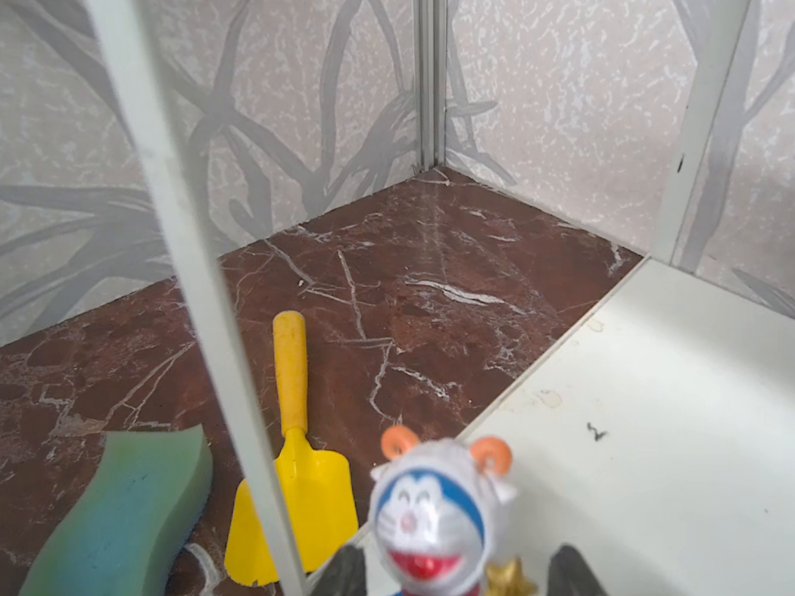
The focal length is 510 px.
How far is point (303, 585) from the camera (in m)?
0.109
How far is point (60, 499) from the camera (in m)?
0.325
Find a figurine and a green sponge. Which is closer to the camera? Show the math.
Figurine: pixel (441, 491), depth ≈ 10.5 cm
Green sponge: pixel (92, 592), depth ≈ 25.0 cm
Depths: 10.5 < 25.0
Answer: figurine
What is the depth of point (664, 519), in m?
0.144
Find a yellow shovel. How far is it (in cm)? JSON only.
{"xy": [310, 469], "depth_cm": 33.6}
